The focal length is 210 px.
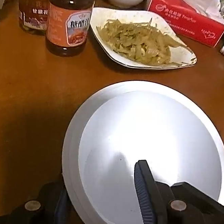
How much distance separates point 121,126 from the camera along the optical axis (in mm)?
144

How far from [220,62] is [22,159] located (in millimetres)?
420

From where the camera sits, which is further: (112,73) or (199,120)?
(112,73)

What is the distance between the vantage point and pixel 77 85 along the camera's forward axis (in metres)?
0.26

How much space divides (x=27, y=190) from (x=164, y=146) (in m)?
0.13

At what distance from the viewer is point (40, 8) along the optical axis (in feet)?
0.87

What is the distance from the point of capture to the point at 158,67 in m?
0.28

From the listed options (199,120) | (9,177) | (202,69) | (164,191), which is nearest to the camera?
(164,191)

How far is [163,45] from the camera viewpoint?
1.124ft

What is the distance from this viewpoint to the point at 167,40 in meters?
0.35

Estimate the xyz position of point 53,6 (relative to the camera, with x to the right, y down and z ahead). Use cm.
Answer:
(-7.2, -13.1, 22.7)

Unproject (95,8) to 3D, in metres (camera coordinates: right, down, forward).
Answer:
(-0.028, -0.181, 0.330)

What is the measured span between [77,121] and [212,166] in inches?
3.74

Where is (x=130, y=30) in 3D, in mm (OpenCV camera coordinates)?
(31, -137, 328)

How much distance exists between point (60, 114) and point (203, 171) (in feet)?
0.53

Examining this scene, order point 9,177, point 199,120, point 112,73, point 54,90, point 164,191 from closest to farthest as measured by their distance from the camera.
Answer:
point 164,191 < point 199,120 < point 9,177 < point 54,90 < point 112,73

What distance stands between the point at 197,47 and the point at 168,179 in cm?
35.8

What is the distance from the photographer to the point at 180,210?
7.4 centimetres

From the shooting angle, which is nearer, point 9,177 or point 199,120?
point 199,120

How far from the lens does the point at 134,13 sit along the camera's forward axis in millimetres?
365

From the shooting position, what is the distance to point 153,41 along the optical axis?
332mm

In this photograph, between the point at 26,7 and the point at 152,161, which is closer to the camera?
the point at 152,161

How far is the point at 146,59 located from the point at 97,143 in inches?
8.19
